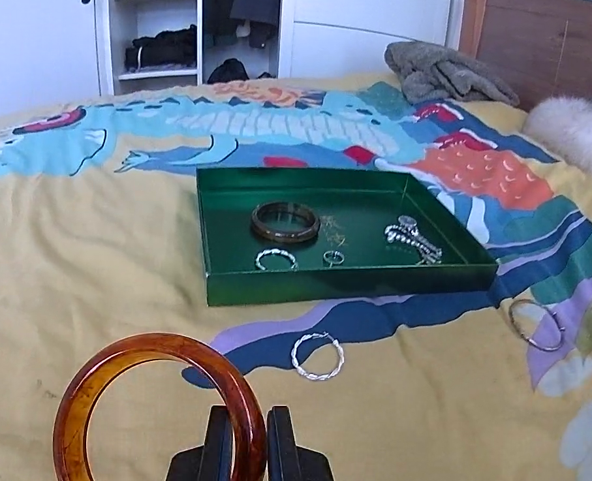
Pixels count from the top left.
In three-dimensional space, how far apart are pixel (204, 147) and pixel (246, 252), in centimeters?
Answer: I'd say 31.4 centimeters.
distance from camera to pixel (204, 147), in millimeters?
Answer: 644 millimeters or so.
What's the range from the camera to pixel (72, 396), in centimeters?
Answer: It's 10.9 centimeters away.
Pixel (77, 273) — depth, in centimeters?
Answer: It's about 34.8 centimeters away.
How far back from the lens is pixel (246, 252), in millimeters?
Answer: Close to 399 millimeters.
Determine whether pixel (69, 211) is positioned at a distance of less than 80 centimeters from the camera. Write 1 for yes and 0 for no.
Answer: 1
